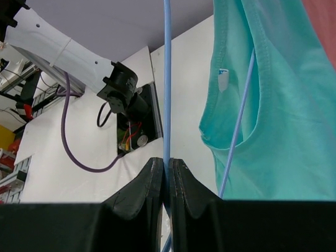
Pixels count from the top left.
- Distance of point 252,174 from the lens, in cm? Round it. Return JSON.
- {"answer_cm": 31}
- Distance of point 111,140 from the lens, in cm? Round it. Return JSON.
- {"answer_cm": 64}
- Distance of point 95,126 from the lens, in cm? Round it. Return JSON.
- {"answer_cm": 72}
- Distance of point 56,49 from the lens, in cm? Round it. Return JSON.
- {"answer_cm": 45}
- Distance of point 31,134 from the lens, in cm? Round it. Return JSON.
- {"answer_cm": 93}
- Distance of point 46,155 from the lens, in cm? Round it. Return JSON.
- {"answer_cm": 78}
